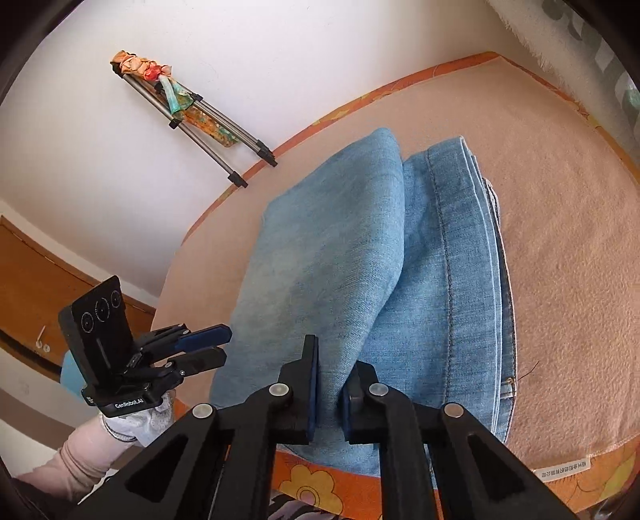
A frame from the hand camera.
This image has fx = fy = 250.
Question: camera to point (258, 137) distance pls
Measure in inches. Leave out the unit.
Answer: 21.4

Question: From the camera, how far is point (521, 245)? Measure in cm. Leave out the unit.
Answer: 13.9

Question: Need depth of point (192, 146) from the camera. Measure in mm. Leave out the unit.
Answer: 550

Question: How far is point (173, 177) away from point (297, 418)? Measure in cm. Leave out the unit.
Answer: 82.8

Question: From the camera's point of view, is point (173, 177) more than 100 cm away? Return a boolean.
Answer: False

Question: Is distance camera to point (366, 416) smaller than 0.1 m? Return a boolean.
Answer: True

